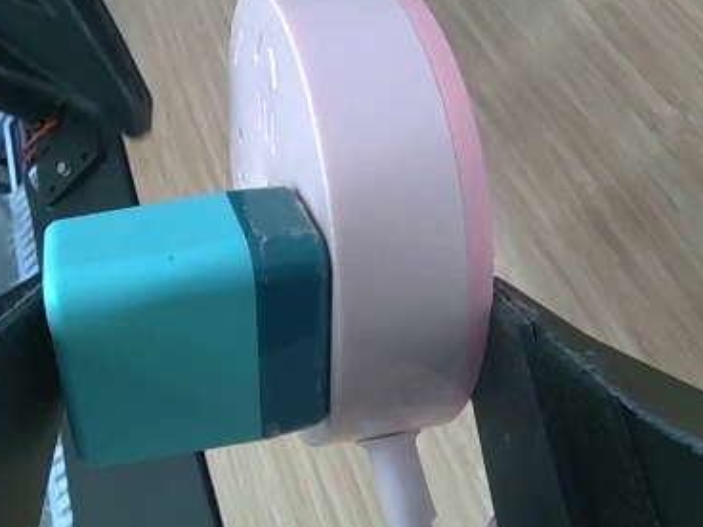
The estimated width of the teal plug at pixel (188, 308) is 43 mm.
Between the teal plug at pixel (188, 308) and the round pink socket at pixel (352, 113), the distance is 40 mm.
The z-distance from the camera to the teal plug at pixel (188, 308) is 116 mm.
